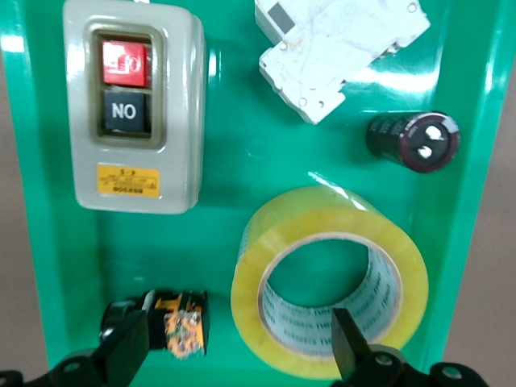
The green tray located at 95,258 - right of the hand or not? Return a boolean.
False
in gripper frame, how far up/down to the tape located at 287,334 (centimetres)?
Down: 2.7cm.
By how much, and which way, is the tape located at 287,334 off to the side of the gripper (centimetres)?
Right: 2.7cm.
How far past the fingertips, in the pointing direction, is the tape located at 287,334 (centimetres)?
2.9cm.
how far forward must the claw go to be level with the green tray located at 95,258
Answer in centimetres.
4.7cm.
